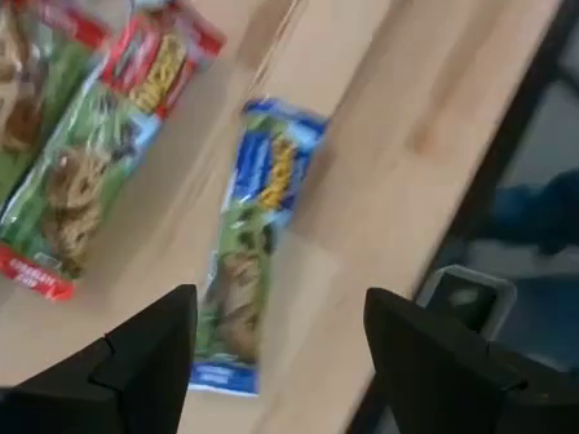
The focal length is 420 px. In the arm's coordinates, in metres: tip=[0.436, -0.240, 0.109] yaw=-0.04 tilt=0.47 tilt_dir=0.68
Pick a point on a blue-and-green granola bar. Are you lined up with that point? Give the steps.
Blue-and-green granola bar: pixel (248, 246)
Going straight down, the gripper lands at: (209, 271)
Offset right in the image: about 0.017 m
Offset up in the image: about 0.012 m
Image right, in the arm's axes = (cos(yaw), sin(yaw)) = (cos(-0.04), sin(-0.04)) = (0.999, -0.040)
Image up, in the arm's axes = (-sin(yaw), cos(yaw)) = (0.040, 0.999)
Move = offset right * image right + offset up * image up = 0.017 * (0.999, -0.040) + 0.012 * (0.040, 0.999) = (0.017, 0.011) m
Goal = tip + move = (0.436, -0.240) + (0.017, 0.011) = (0.453, -0.229) m
Distance to move = sqrt(0.017^2 + 0.011^2) = 0.02025 m
Lined up (within 0.02 m)? 0.02025 >= 0.02, so no
